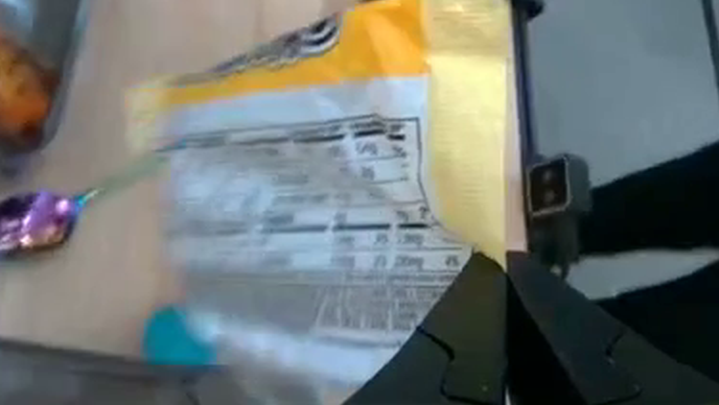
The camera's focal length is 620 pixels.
* **the point at 301,0 distance from the yellow snack bag @ 328,187:** 359 mm
* **distance camera to the point at 626,164:** 1894 mm
* **the yellow snack bag @ 328,187 distance from viewpoint:** 134 mm
* **nearer to lens (the point at 716,346 / the point at 313,212):** The point at 313,212
* **the point at 301,0 z-depth:** 460 mm
* **depth of the point at 10,311:** 340 mm
* **the point at 480,275 z-depth:** 94 mm
